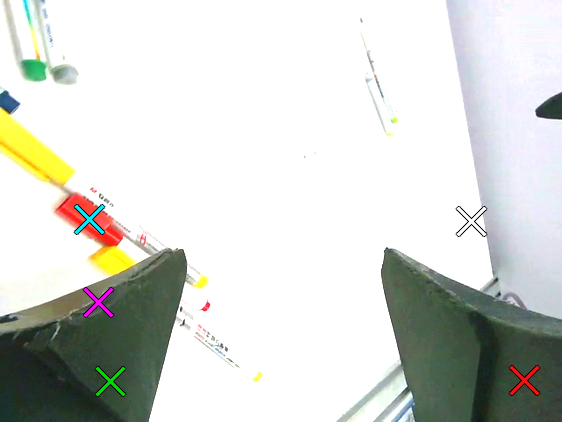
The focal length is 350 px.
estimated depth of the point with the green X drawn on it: 8.7 cm
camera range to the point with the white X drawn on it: 62.1 cm
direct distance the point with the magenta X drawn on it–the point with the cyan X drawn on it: 10.6 cm
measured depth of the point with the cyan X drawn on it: 17.6 cm
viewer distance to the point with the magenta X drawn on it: 8.6 cm
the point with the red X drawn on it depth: 6.0 cm
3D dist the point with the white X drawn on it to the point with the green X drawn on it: 66.1 cm
